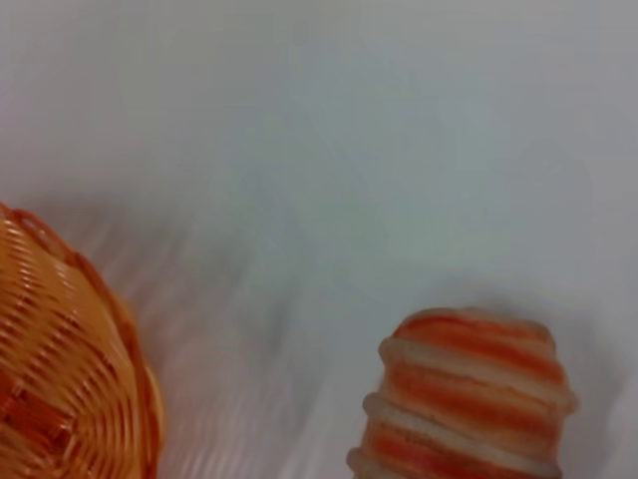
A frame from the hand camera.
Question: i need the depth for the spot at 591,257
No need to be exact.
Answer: Maybe 23cm.

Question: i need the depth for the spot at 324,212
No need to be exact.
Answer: Maybe 26cm.

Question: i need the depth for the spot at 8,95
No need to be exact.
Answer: Maybe 31cm.

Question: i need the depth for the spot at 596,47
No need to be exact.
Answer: Maybe 25cm.

